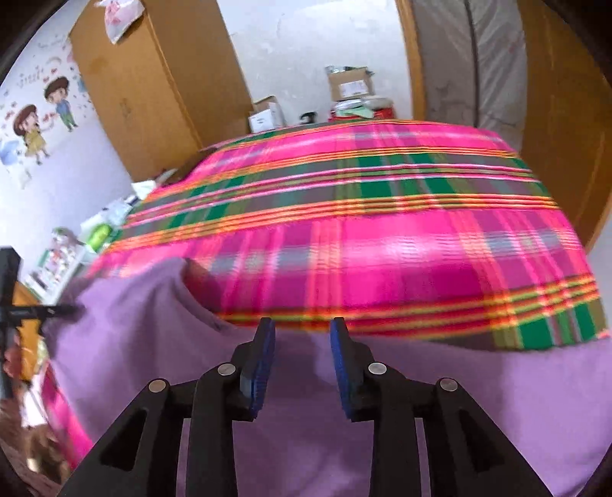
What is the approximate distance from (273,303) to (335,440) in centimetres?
11.3

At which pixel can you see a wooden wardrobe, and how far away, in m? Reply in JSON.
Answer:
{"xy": [152, 95], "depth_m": 0.722}

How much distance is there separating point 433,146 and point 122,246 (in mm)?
554

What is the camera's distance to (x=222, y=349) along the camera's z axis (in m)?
0.143

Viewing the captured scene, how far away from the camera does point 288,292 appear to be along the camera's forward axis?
188 millimetres

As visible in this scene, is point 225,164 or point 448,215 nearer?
point 448,215

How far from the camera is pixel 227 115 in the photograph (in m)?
1.052

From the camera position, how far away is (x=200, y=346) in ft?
0.489

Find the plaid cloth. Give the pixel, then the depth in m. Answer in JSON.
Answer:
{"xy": [382, 229], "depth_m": 0.209}

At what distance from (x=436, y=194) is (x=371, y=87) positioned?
3.503ft

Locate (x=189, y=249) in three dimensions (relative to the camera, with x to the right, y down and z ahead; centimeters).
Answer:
(-14.0, -1.5, 26.1)

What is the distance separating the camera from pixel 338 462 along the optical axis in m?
0.091

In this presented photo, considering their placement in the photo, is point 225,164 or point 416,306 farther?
point 225,164

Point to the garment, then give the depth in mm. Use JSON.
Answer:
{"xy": [152, 329], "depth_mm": 171}

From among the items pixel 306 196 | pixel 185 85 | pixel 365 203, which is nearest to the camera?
pixel 365 203

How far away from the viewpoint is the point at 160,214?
35.4 centimetres

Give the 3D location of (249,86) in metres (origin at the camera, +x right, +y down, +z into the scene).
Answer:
(-0.347, -1.088, 1.137)

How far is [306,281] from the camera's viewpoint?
7.50 inches

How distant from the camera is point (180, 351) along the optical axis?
15.2 cm
